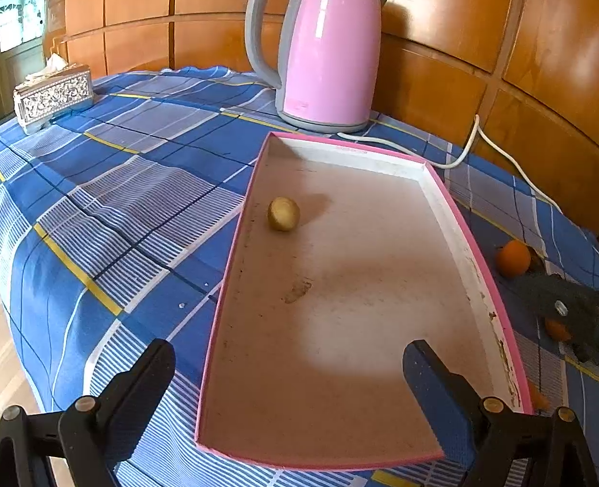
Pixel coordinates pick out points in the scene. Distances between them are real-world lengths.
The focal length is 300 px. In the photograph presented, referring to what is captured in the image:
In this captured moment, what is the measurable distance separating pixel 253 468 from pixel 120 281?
14.6 centimetres

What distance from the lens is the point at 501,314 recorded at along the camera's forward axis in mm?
167

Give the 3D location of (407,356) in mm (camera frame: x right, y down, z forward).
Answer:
(44, 45, 108)

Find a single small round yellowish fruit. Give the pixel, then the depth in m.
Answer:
[284,213], 0.218 m

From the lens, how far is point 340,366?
0.516ft

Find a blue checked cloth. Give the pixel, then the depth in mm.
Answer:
(122, 210), 227 mm

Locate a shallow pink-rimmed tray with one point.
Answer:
[459,220]

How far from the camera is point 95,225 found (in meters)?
0.208

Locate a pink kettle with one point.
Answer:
[329,51]

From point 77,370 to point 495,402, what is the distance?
22.0 centimetres

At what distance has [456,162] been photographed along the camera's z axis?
355mm

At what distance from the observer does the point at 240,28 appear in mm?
525

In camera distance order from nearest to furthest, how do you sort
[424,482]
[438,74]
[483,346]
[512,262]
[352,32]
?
[424,482]
[483,346]
[512,262]
[352,32]
[438,74]

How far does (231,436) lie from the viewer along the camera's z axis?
0.120 m

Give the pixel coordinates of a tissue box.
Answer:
(52,97)

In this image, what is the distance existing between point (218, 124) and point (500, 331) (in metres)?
0.402

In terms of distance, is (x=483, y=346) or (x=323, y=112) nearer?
(x=483, y=346)

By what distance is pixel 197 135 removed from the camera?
1.151ft

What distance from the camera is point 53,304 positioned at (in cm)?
16.1

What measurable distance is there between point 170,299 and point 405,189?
0.256 meters

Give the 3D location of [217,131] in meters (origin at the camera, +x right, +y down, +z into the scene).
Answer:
(-0.107, -0.148, 0.361)

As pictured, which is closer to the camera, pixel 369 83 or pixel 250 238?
pixel 250 238
